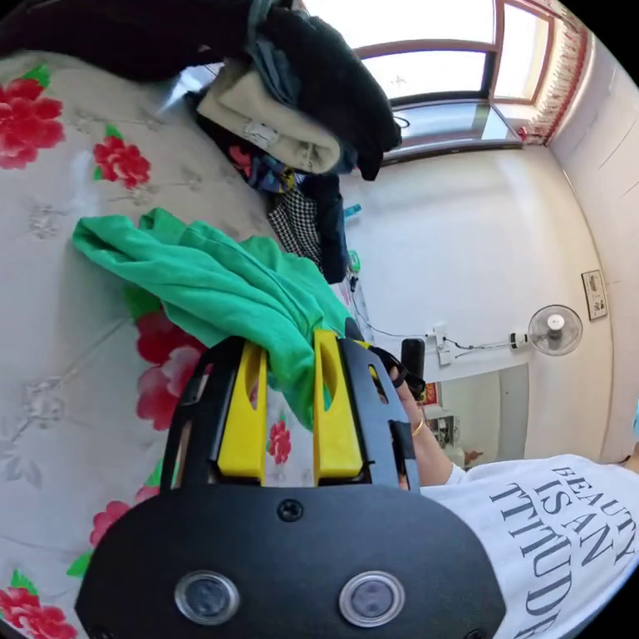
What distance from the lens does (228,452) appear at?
0.061 m

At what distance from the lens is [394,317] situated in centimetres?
231.5

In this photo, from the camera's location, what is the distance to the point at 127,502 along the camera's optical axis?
0.137m

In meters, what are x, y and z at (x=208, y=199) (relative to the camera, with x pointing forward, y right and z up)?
(0.403, -0.217, 0.247)

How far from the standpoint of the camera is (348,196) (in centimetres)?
237.7

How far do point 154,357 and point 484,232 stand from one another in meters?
2.730

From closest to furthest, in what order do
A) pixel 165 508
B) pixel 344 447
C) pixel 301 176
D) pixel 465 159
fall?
pixel 165 508, pixel 344 447, pixel 301 176, pixel 465 159

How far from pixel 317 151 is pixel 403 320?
79.60 inches

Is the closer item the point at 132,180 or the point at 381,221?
the point at 132,180

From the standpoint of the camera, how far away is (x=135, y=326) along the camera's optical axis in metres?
0.214

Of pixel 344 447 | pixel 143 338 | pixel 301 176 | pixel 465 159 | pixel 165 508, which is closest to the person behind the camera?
pixel 165 508

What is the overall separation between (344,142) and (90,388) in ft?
2.142

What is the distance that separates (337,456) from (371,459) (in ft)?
0.034

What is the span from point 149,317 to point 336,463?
0.275 meters

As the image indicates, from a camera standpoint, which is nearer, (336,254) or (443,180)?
(336,254)

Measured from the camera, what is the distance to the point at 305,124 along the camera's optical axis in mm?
411

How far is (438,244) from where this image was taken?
2.138 m

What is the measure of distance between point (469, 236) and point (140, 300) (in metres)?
2.630

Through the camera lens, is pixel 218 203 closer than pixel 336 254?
Yes

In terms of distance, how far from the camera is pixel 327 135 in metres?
0.447

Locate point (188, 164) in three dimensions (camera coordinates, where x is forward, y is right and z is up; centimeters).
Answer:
(35.1, -24.6, 30.5)

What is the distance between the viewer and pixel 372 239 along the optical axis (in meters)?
2.355

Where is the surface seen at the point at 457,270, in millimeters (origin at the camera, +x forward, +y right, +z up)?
(2086, 1370, 489)
